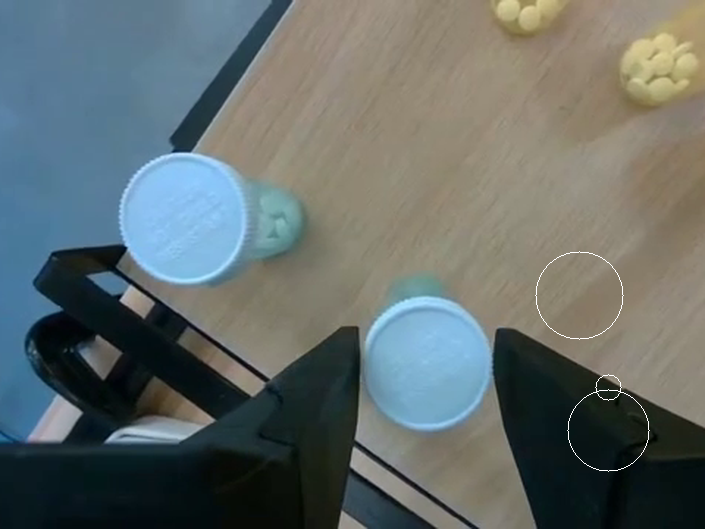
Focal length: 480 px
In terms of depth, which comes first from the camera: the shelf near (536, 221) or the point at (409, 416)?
The point at (409, 416).
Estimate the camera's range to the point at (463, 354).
Approx. 89 millimeters.
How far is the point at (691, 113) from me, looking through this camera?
Approx. 136 millimeters.
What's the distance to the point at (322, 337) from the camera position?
Approx. 156 millimeters.
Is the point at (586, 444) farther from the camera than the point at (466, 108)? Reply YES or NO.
NO.
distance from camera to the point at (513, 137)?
Approx. 143 millimeters.
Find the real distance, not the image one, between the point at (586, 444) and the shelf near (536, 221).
Approx. 92 millimeters.
